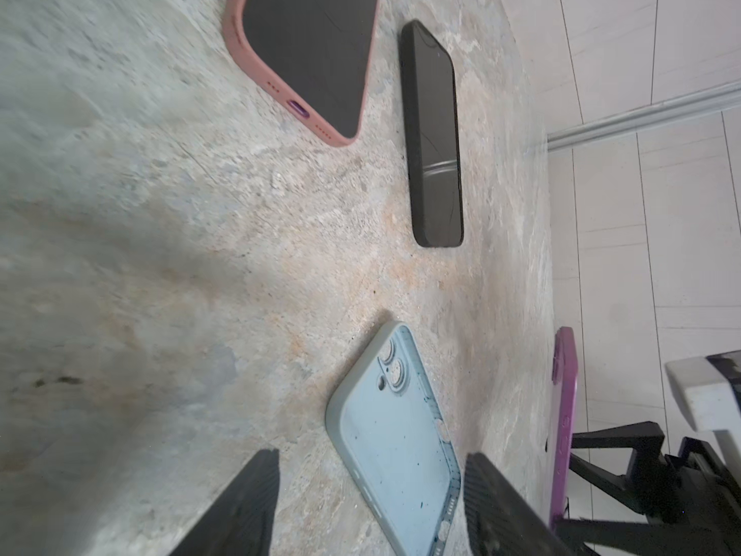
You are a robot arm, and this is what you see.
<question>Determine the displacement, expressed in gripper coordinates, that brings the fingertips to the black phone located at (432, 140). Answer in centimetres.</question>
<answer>right: 4.7 centimetres; up: 5.5 centimetres; forward: 20.4 centimetres</answer>
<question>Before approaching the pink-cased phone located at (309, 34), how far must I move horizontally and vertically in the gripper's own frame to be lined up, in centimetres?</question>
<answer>left: 2.7 centimetres; up: 10.8 centimetres</answer>
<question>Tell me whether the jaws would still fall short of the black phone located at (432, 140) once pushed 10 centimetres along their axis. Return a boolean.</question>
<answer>true</answer>
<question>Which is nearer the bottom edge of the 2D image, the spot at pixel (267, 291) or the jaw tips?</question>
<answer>the jaw tips</answer>
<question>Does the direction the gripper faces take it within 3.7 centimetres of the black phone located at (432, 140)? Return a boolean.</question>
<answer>false</answer>
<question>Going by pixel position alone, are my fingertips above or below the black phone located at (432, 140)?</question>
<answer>below</answer>
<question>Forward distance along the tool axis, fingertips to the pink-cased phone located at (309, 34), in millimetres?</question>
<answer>roughly 122 millimetres</answer>
